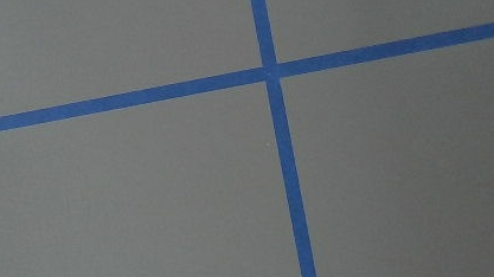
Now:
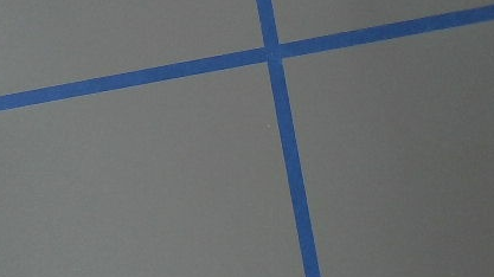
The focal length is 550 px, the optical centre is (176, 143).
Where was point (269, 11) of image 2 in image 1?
[267, 31]
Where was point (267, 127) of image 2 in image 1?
[266, 145]
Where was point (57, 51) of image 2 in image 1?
[60, 72]
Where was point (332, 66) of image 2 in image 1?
[329, 86]
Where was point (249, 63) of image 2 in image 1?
[248, 82]
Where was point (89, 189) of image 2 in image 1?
[92, 207]
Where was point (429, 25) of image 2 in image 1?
[425, 44]
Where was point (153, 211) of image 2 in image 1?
[155, 228]
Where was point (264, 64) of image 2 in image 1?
[263, 83]
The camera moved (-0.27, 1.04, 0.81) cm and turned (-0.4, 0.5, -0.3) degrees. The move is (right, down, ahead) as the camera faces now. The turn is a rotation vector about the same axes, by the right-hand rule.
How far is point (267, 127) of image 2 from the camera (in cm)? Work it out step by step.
In image 1: (266, 145)
Lens distortion: small
Without the rotation = (266, 145) rotated by (0.4, -0.5, 0.3) degrees = (261, 142)
Shift in y = 142 − 127 = 15 px
Pixels from centre = 142 − 143 = -1 px
Depth = (focal length × move down − pixels from centre × move ahead) / shift = (550 × 1.04 − (-1) × 0.81) / 15 = (572 − (-0.81)) / 15 = 572.81 / 15 = 38.2 cm
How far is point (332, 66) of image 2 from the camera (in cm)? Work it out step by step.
In image 1: (329, 86)
Lens distortion: small
Without the rotation = (329, 86) rotated by (0.4, -0.5, 0.3) degrees = (324, 83)
Shift in y = 83 − 66 = 17 px
Pixels from centre = 83 − 143 = -60 px
Depth = (focal length × move down − pixels from centre × move ahead) / shift = (550 × 1.04 − (-60) × 0.81) / 17 = (572 − (-48.6)) / 17 = 620.6 / 17 = 36.5 cm
